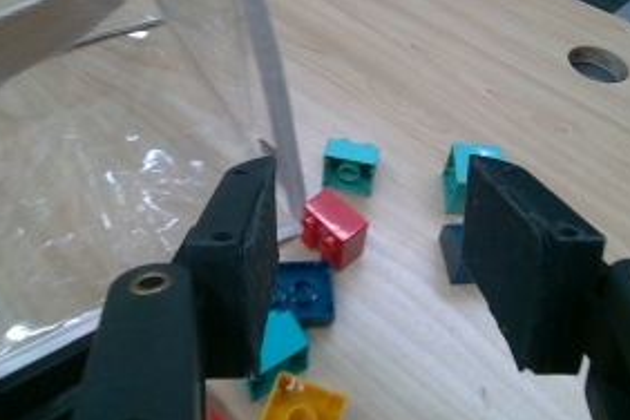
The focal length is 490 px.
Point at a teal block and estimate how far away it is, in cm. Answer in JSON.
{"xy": [351, 157], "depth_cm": 28.3}
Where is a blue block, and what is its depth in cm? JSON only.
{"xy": [302, 298], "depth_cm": 24.7}
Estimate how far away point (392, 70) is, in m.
0.39
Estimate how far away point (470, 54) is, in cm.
40.6
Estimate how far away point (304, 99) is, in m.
0.36
